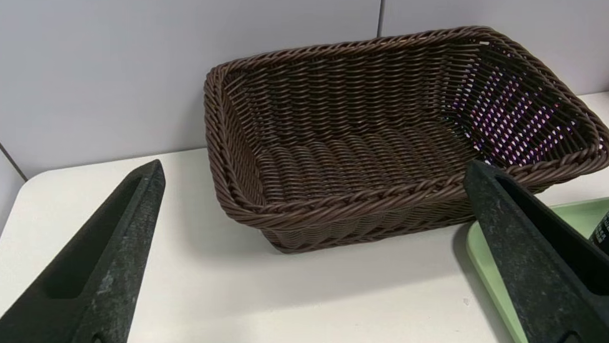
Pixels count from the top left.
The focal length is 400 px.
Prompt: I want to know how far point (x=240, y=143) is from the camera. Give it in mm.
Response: Close to 378 millimeters.

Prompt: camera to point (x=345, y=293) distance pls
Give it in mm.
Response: Approximately 330 millimeters.

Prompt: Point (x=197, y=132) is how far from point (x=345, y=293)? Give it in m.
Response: It's about 0.239 meters.

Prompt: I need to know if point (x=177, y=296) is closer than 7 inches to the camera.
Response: no

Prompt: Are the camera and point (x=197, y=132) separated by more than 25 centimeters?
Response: yes

